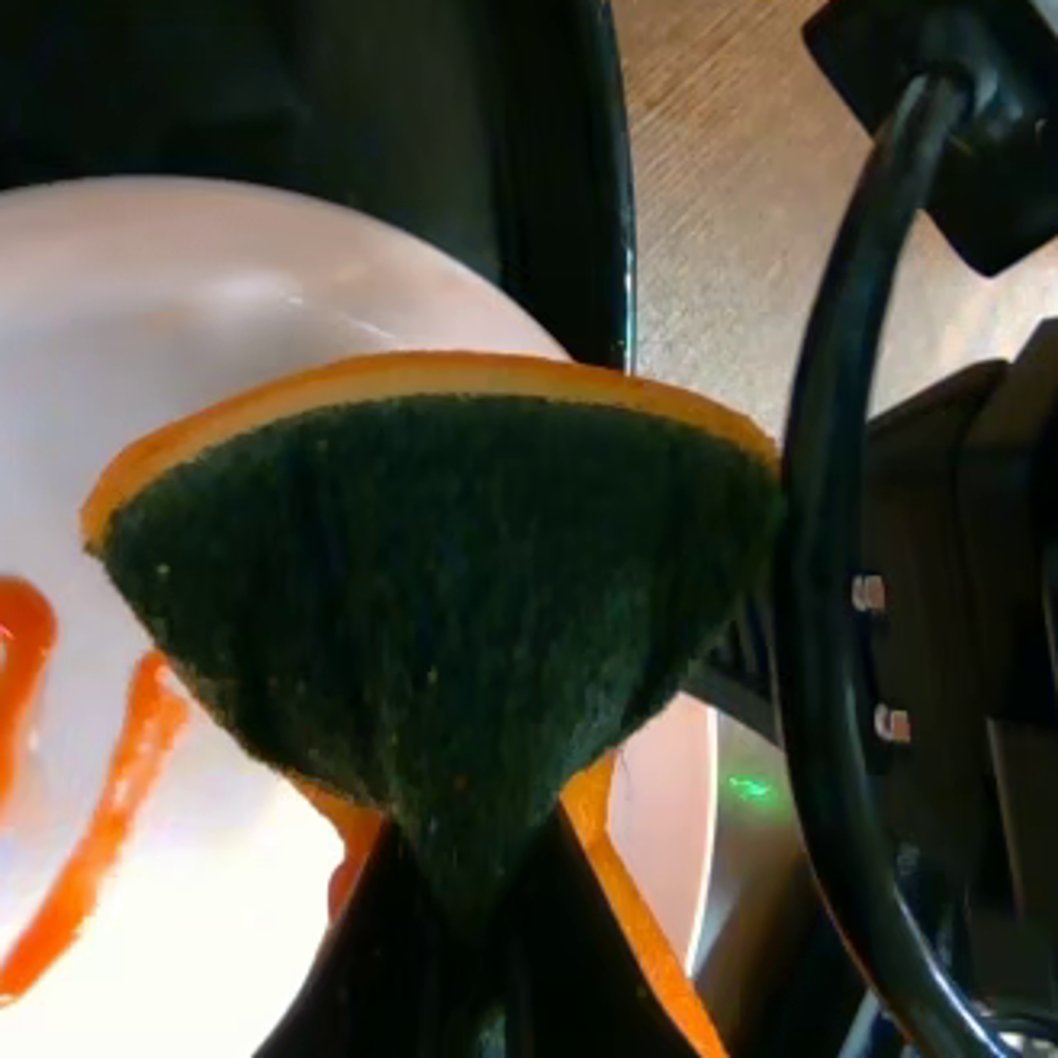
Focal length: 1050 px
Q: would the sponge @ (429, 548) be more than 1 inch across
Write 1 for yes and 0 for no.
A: 1
